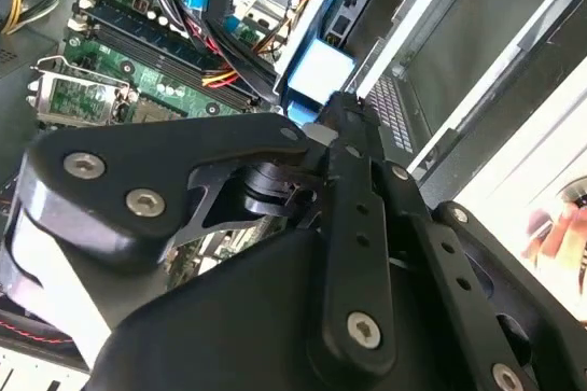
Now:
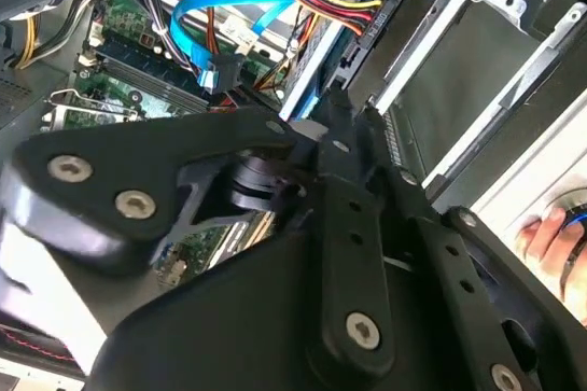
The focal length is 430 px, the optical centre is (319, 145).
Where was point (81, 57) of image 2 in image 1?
[70, 21]
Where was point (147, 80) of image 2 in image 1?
[139, 48]
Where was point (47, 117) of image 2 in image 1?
[34, 86]
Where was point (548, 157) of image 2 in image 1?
[558, 141]
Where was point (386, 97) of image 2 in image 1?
[393, 42]
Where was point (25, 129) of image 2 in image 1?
[9, 95]
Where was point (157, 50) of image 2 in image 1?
[151, 15]
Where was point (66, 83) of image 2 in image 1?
[55, 52]
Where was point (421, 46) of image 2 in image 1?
out of view
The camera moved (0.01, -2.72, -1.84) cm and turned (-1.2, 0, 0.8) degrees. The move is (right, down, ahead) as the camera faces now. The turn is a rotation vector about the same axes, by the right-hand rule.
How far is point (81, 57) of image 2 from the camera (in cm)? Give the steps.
In image 1: (70, 21)
Lens distortion: small
Corrected for the turn = (70, 21) rotated by (1.2, 0, -0.8) degrees = (67, 15)
Parallax in y = 15 − 57 = -42 px
Pixels from centre = 15 − 145 = -130 px
Depth = (focal length × move down − pixels from centre × move ahead) ÷ parallax = (430 × (-2.72) − (-130) × (-1.84)) ÷ (-42) = (-1169.6 − 239.2) ÷ (-42) = -1408.8 ÷ (-42) = 33.5 cm
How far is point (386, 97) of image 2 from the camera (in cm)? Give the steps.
In image 1: (393, 42)
Lens distortion: small
Corrected for the turn = (393, 42) rotated by (1.2, 0, -0.8) degrees = (392, 31)
Parallax in y = 31 − 97 = -66 px
Pixels from centre = 31 − 145 = -114 px
Depth = (focal length × move down − pixels from centre × move ahead) ÷ parallax = (430 × (-2.72) − (-114) × (-1.84)) ÷ (-66) = (-1169.6 − 209.76) ÷ (-66) = -1379.36 ÷ (-66) = 20.9 cm
